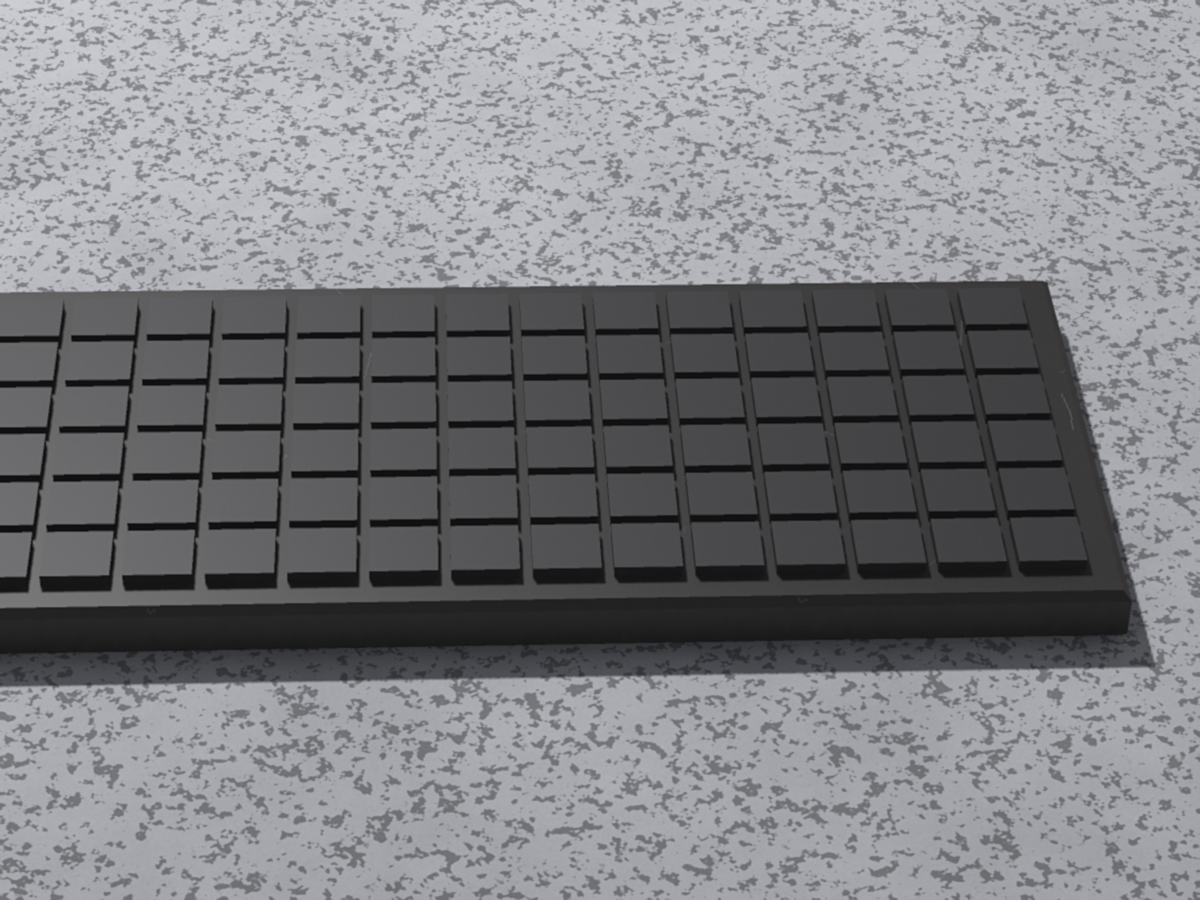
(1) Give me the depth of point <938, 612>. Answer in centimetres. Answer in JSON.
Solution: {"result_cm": 78.3}
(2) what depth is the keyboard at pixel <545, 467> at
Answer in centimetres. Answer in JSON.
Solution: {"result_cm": 81.2}
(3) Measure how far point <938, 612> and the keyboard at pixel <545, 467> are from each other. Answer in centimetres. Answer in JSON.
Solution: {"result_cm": 10.2}
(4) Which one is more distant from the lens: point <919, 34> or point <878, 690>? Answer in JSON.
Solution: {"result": "point <919, 34>"}
